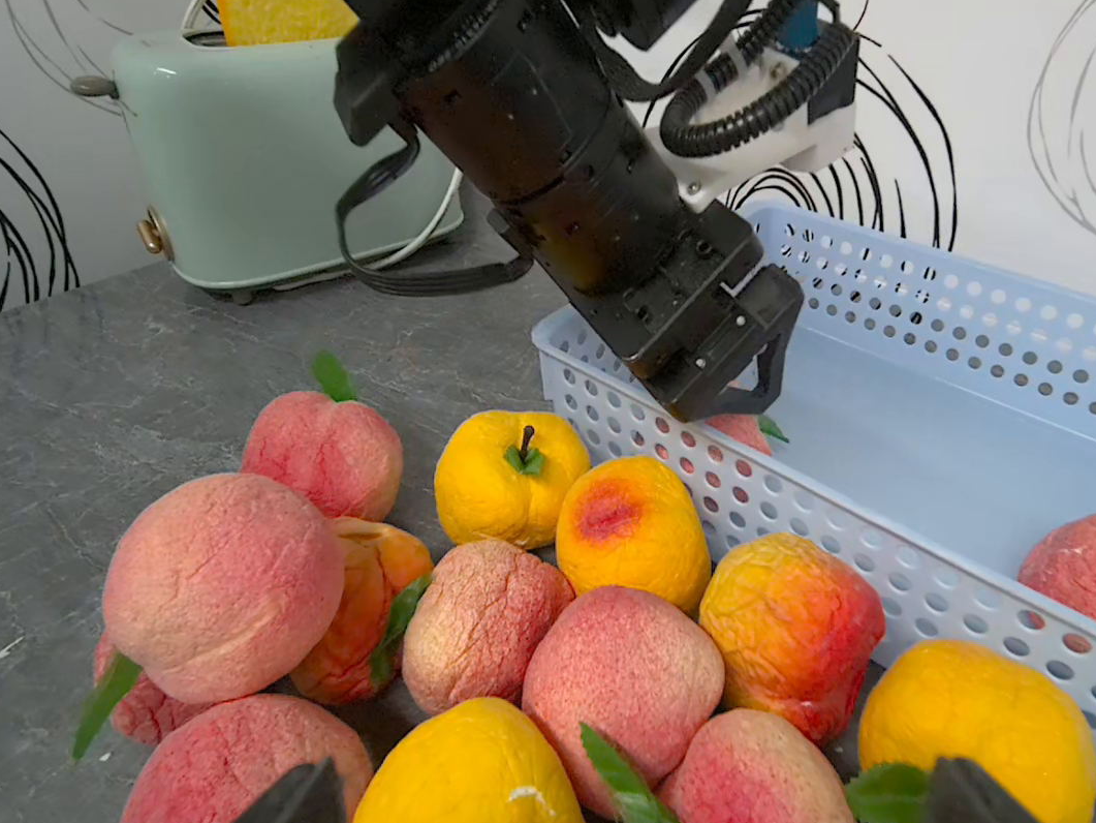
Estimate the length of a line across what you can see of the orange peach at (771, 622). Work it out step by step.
Physical size ≈ 6.2 cm
Opposite edges: (705, 592), (866, 666)
Apparent size = √((866 - 705)² + (666 - 592)²) = 177 px
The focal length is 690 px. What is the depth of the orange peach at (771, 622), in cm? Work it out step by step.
Depth = focal length × physical size / apparent size = 690 × 6.2 / 177 = 24.2 cm
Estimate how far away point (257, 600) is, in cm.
21.0
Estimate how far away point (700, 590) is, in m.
0.296
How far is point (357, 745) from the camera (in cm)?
22.7
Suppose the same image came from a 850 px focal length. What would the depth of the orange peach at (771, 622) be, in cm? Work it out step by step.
Depth = focal length × physical size / apparent size = 850 × 6.2 / 177 = 29.8 cm
